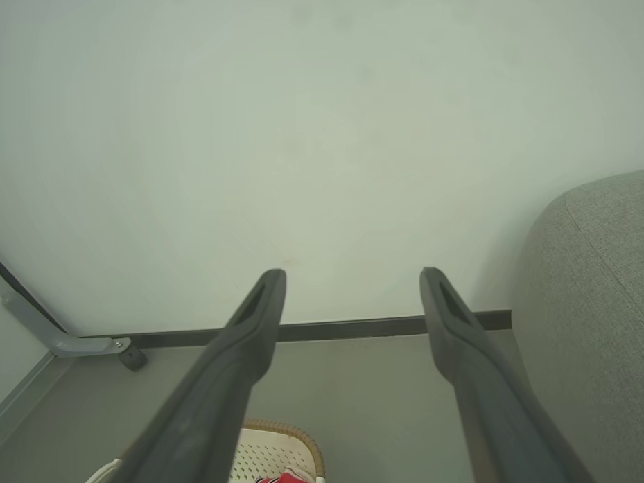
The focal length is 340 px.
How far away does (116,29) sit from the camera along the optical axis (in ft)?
1.55

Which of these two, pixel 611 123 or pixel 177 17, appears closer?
pixel 611 123

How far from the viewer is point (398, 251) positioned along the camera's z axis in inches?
22.05

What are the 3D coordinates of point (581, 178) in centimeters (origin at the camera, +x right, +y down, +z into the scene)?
(35.7, -8.9, 42.2)

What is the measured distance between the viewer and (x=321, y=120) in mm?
473

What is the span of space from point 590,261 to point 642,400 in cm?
13.2

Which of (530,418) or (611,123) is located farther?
(611,123)

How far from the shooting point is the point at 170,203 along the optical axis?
2.000 ft

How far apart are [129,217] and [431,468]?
2.145ft

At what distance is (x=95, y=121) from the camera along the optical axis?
0.56m

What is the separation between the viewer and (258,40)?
43.9cm

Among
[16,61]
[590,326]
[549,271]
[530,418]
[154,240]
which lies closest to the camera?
[530,418]

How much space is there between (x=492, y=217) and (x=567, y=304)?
22.2 centimetres

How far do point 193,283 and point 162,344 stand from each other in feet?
0.82

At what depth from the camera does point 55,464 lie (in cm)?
65.7

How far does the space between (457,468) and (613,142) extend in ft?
1.62

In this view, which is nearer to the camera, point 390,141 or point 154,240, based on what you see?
point 390,141

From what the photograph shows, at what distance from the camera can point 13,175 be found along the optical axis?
65.2 centimetres

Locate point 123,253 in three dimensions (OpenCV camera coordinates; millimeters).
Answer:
(-381, 25, 701)

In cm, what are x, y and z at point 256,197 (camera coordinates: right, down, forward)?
(-10.1, -7.0, 56.4)

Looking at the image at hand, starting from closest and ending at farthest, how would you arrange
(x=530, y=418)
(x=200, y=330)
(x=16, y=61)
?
(x=530, y=418) < (x=16, y=61) < (x=200, y=330)

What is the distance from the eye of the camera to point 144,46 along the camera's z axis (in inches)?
18.78

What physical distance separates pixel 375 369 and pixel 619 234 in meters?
0.46
